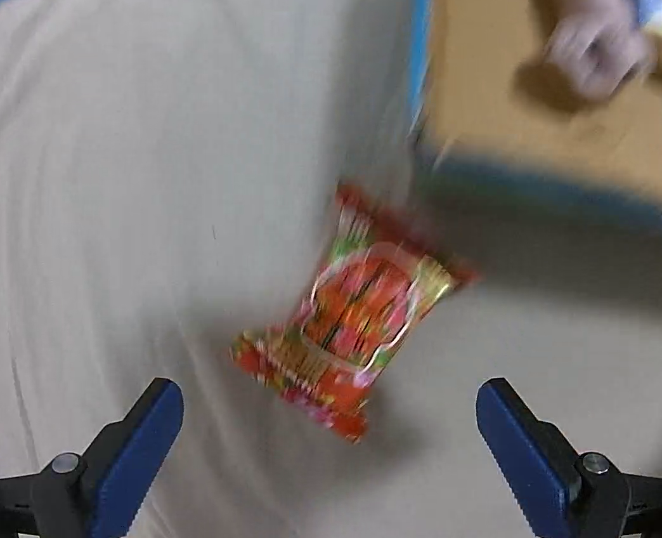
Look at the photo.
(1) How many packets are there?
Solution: One
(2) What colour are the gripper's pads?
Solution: Dark blue
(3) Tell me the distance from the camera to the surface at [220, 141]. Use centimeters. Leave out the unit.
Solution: 21.7
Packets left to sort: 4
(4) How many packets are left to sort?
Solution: 4 packets
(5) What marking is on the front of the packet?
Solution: It has a pale, rounded outline around a colourful printed design.
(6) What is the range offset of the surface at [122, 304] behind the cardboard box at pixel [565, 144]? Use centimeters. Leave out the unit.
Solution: 7.0
